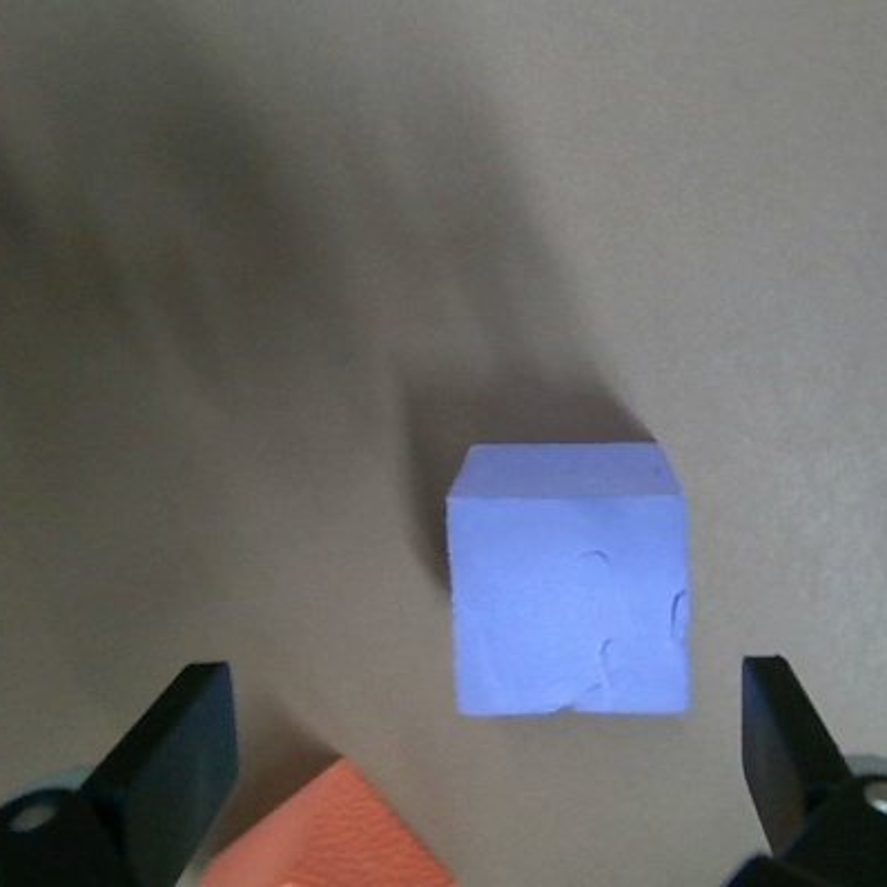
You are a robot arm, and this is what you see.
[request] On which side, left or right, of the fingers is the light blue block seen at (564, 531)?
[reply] Right.
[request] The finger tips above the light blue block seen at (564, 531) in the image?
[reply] No.
